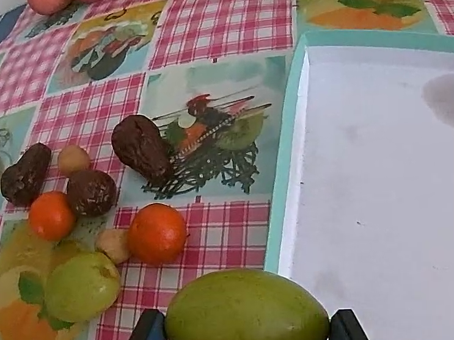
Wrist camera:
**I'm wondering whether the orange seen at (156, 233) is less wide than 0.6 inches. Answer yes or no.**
no

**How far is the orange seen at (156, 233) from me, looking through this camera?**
about 8.0 inches

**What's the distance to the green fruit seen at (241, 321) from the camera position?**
about 4.4 inches

